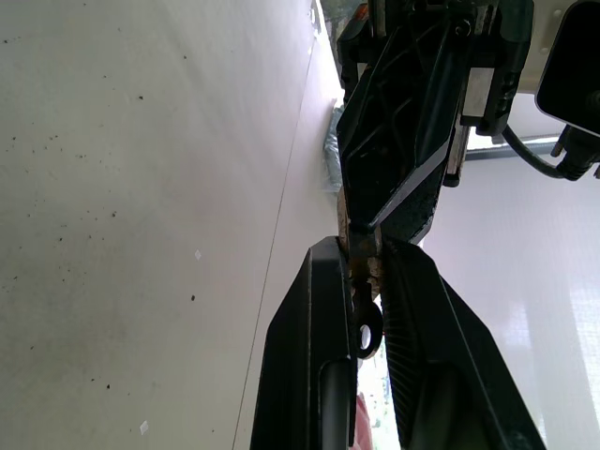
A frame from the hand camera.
Prompt: Which is at a greater distance from the camera, the spot near [367, 329] or the point at [78, 91]?
Response: The point at [78, 91]

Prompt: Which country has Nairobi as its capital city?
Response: Nairobi is the capital city of Kenya.

Prompt: Tell me the distance between the camera and the point at [271, 43].
Response: 42.3 centimeters

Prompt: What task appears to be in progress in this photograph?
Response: Gripping a small object

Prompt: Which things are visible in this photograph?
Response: A black gripper, a small dark piece with a hole, a pale speckled surface, and a black cable are visible.

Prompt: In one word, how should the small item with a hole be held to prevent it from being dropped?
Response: Firmly

Prompt: Between the point at [307, 107] and the point at [54, 202], which is nearer the lens?
Response: The point at [54, 202]

